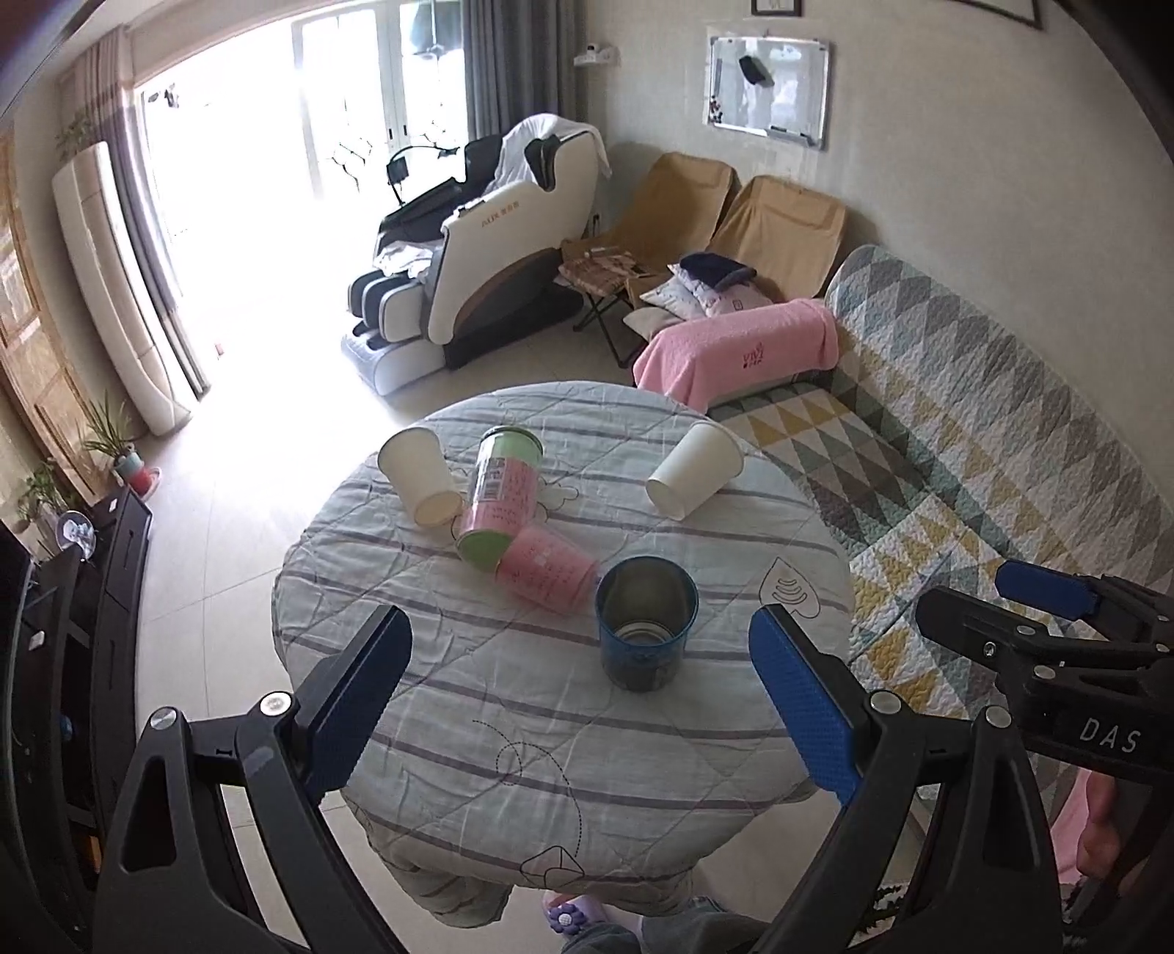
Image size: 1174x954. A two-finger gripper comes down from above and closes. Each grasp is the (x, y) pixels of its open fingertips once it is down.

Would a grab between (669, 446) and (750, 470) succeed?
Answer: Yes

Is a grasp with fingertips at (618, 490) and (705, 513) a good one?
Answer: No

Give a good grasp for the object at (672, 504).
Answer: [[663, 445], [725, 495]]

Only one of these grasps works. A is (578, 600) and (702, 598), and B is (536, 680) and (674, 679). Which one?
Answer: A

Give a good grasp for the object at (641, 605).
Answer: [[580, 602], [704, 631]]

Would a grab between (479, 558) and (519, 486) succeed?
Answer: No

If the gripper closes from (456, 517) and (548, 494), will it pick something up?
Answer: Yes

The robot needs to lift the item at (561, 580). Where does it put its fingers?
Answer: [[453, 538], [547, 510]]

